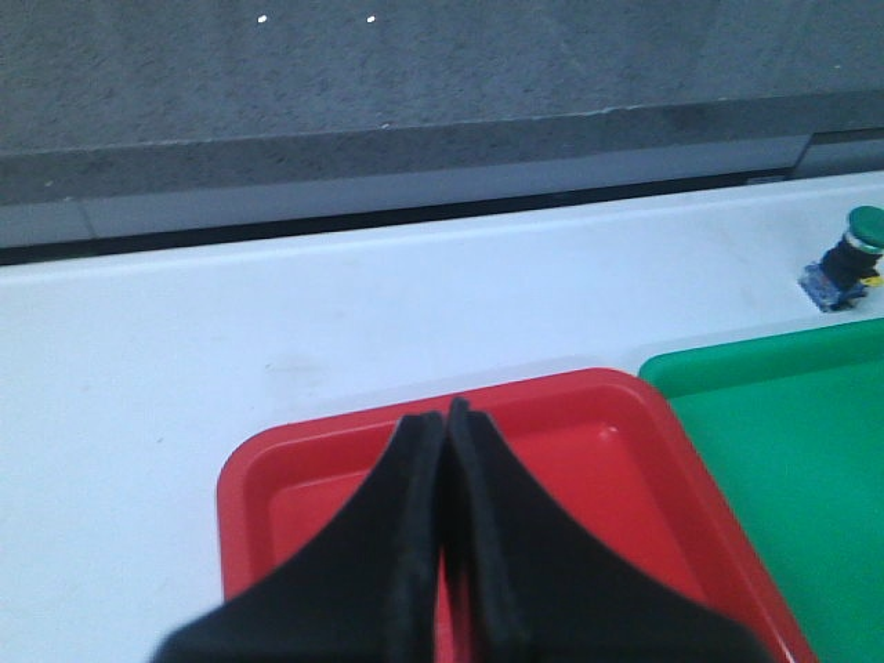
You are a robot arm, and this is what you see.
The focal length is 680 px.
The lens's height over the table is 37 centimeters.
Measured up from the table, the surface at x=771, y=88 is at 10 centimeters.
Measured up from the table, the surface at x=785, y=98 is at 10 centimeters.
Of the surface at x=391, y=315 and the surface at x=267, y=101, the surface at x=391, y=315 is lower.
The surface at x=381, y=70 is 10 centimeters above the table.
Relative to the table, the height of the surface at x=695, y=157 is 4 centimeters.
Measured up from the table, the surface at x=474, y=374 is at 0 centimeters.
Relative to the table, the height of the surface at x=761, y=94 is 10 centimeters.
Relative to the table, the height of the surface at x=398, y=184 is 3 centimeters.
